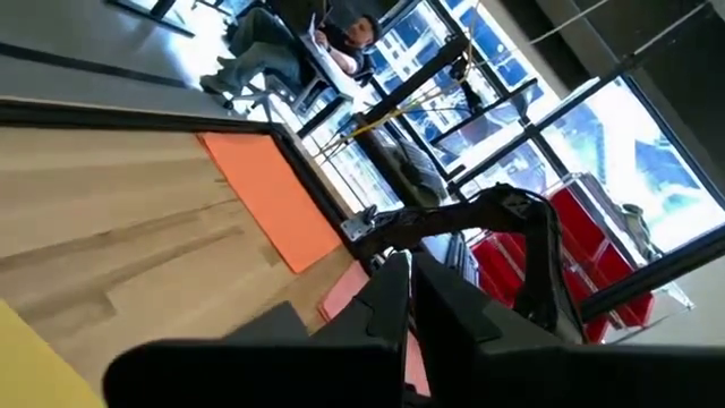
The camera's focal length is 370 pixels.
Depth estimate for the surface at column 297, row 330, please. (Unit: centimetres) Roughly is fine. Say it as you would aloud.
=> Fifty-five centimetres
Is it more than 570 centimetres from the camera to the surface at column 202, row 110? (Y/N)
=> N
I'd like the distance from the camera to the surface at column 18, row 158. (Unit: centimetres) Roughly is fine. Say it as you would aloud.
=> Thirty-seven centimetres
How far is the surface at column 18, row 158 to the surface at column 460, row 229 in centimetres? Roughly is fine. Say it as you would aloud.
=> Sixty-four centimetres
How do the surface at column 460, row 229 and the surface at column 377, row 93 compare, which is closer to the camera?
=> The surface at column 460, row 229
Using depth, how far is the surface at column 297, row 330 from the surface at column 202, row 110 in centimetres? Roughly is fine. Say it as you would aloud.
=> Two hundred twenty-one centimetres
